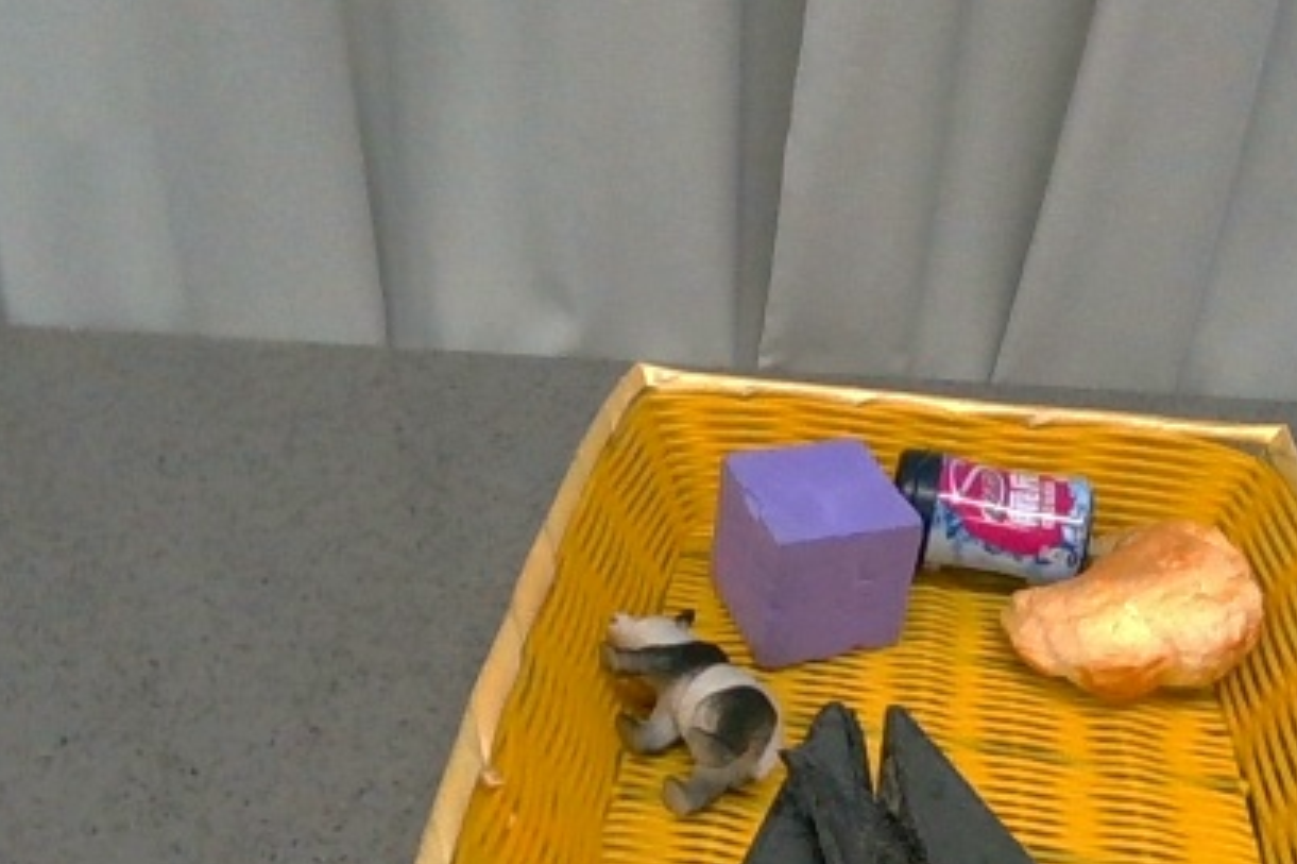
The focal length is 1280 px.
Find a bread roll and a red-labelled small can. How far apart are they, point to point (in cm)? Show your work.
Bread roll: at (1164, 613), depth ~ 44.3 cm
Red-labelled small can: at (1018, 524), depth ~ 49.6 cm
Gap in the image plane ~ 5.0 cm
Depth gap = 49.6 - 44.3 = 5.3 cm
Distance = sqrt(gap in the image plane**2 + depth gap**2) = sqrt(5.0**2 + 5.3**2) = 7.3 cm
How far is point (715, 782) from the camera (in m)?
0.41
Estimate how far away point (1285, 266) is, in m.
0.65
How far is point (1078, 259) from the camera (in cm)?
62.8
